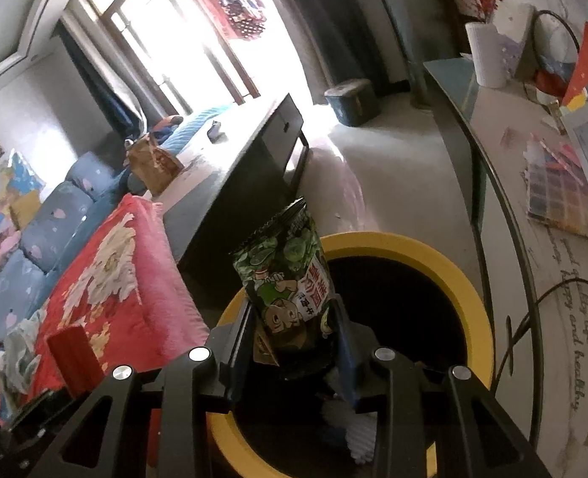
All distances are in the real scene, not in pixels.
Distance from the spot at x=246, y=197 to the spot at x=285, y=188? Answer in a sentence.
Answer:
The distance is about 0.33 meters.
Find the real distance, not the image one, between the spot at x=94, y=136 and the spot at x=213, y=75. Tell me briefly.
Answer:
About 1.77 meters, straight-line.
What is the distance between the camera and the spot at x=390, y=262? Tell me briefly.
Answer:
Around 0.25 meters.
